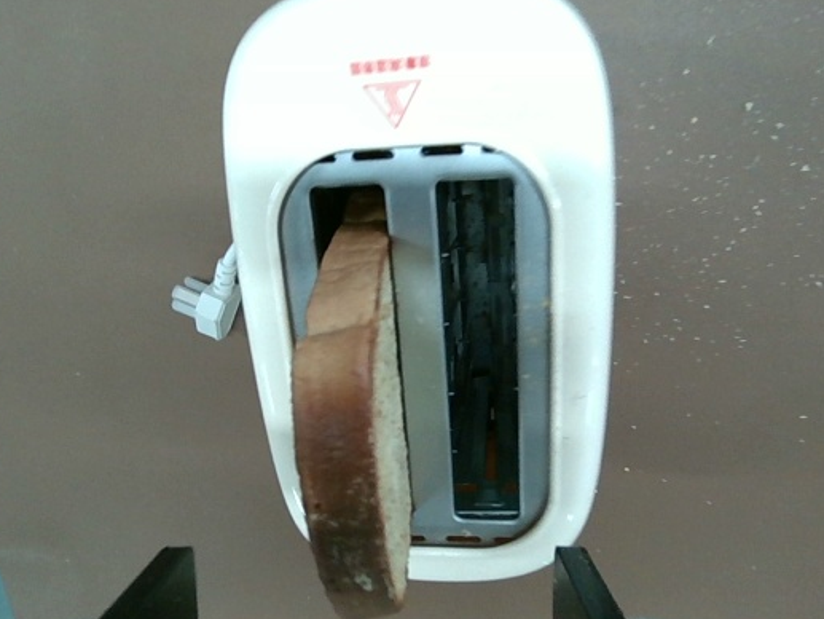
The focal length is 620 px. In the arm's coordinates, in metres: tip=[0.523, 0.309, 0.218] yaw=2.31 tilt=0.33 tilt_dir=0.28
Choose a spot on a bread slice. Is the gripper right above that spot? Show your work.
Bread slice: at (348, 385)
Going straight down, the gripper lands at: (376, 561)
Error right in the picture ≈ -0.005 m
Error up in the picture ≈ 0.051 m
Picture right, in the arm's axes = (cos(yaw), sin(yaw)) = (cos(2.31), sin(2.31)) = (-0.674, 0.739)
Picture up, in the arm's axes = (-sin(yaw), cos(yaw)) = (-0.739, -0.674)
Move = error right × picture right + error up × picture up = -0.005 × (-0.674, 0.739) + 0.051 × (-0.739, -0.674) = (-0.034, -0.038) m
Goal = tip + move = (0.523, 0.309) + (-0.034, -0.038) = (0.489, 0.271) m
Distance to move = √((-0.034)² + (-0.038)²) = 0.051 m
Lined up (within 0.02 m)? 0.051 ≥ 0.02, so no
